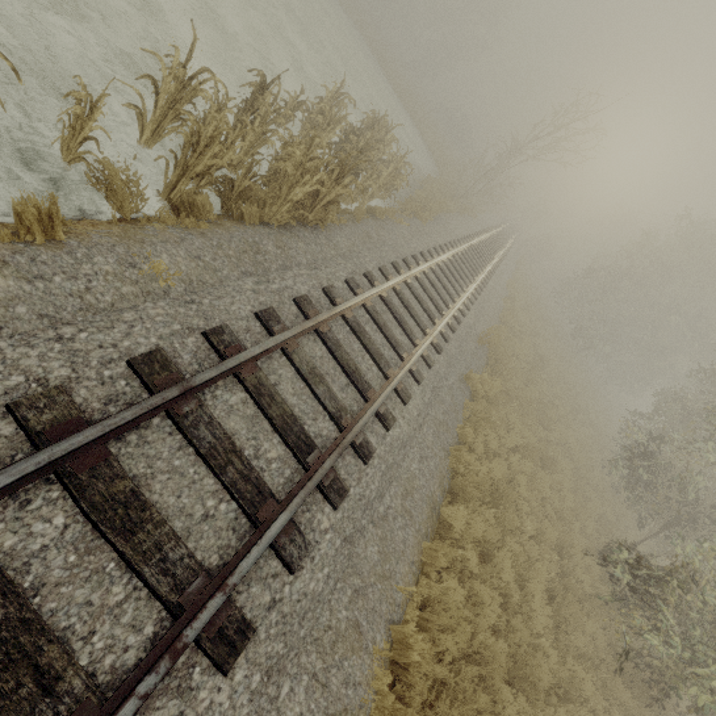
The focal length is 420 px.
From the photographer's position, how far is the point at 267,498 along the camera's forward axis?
4.08 metres

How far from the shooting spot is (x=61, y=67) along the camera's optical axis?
666 cm

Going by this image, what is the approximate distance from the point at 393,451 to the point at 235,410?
2.82 meters

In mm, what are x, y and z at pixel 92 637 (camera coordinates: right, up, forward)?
(-1689, -1787, 2588)

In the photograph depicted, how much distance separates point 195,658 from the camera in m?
2.94

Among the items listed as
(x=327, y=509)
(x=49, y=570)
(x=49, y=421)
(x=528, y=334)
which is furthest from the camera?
(x=528, y=334)

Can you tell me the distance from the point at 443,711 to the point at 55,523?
488 centimetres

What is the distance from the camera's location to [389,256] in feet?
36.1

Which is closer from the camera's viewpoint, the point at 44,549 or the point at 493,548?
the point at 44,549

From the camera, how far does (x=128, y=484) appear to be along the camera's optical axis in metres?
3.19

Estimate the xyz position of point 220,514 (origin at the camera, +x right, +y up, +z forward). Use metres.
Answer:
(-1.23, -1.40, 3.68)

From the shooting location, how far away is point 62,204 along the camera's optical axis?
5332mm

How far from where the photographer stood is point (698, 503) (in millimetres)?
13160

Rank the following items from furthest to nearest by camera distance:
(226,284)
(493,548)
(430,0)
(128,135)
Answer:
(430,0) > (493,548) > (128,135) > (226,284)

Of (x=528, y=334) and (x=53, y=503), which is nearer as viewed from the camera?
(x=53, y=503)

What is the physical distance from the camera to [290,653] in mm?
3574

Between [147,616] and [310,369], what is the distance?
3416 millimetres

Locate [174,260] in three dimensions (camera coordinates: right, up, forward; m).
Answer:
(-2.22, 1.16, 5.16)

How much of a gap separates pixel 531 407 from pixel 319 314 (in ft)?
35.0

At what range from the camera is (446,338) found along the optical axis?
1086 cm

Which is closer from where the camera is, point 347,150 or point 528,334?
point 347,150
